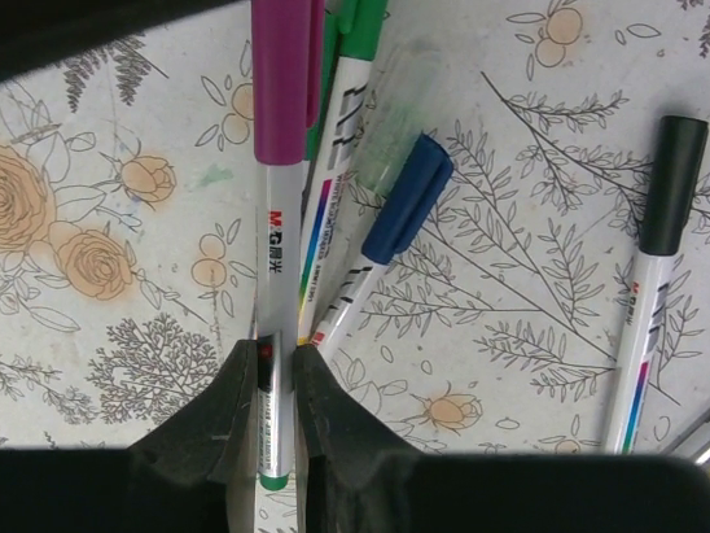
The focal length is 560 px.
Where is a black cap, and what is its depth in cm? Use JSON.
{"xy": [682, 131], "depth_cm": 15.7}
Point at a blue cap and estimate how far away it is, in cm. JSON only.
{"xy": [426, 170], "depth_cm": 16.9}
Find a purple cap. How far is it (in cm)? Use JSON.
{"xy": [289, 8], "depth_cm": 10.1}
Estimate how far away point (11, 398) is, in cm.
23.2
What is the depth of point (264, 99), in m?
0.110
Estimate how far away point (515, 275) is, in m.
0.189
